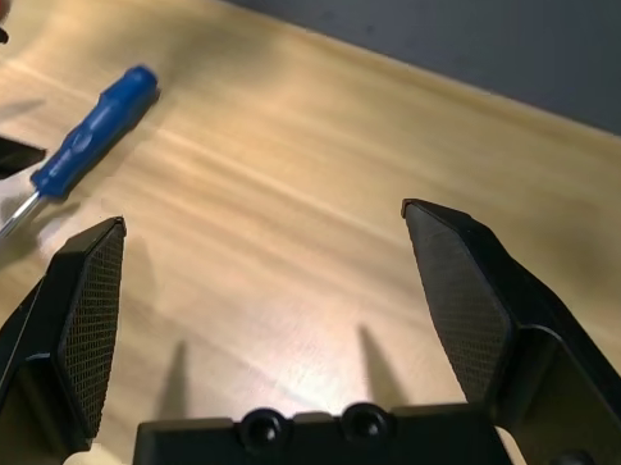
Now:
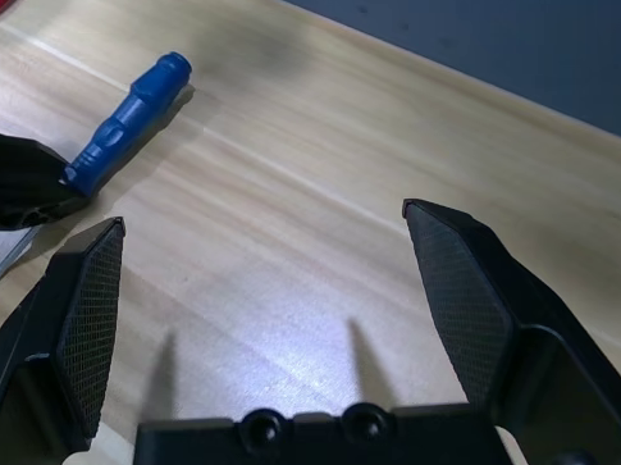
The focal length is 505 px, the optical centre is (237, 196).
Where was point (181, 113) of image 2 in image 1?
[148, 121]
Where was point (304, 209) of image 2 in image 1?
[275, 212]
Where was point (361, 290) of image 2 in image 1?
[335, 290]
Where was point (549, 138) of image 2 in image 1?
[520, 132]
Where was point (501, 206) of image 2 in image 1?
[473, 201]
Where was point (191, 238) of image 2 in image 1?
[164, 246]
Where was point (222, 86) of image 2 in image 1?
[193, 96]
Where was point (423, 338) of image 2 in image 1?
[398, 337]
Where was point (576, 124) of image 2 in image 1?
[546, 116]
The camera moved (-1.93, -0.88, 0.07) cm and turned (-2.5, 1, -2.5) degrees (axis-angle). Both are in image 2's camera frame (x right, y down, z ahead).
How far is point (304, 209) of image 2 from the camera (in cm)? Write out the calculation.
Same point in image 1: (275, 212)
Lens distortion: small
Corrected for the turn = (275, 212) rotated by (2.5, -1, 2.5) degrees = (266, 191)
Parallax in x = 266 - 304 = -38 px
Pixels from centre = 266 - 237 = 29 px
Depth = (focal length * move right - pixels from centre * move ahead) / parallax = (505 * (-1.93) - 29 * 0.07) / (-38) = (-974.65 - 2.03) / (-38) = -976.68 / (-38) = 25.7 cm
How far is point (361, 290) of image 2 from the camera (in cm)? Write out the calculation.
Same point in image 1: (335, 290)
Lens distortion: small
Corrected for the turn = (335, 290) rotated by (2.5, -1, 2.5) degrees = (322, 271)
Parallax in x = 322 - 361 = -39 px
Pixels from centre = 322 - 237 = 85 px
Depth = (focal length * move right - pixels from centre * move ahead) / parallax = (505 * (-1.93) - 85 * 0.07) / (-39) = (-974.65 - 5.95) / (-39) = -980.6 / (-39) = 25.1 cm
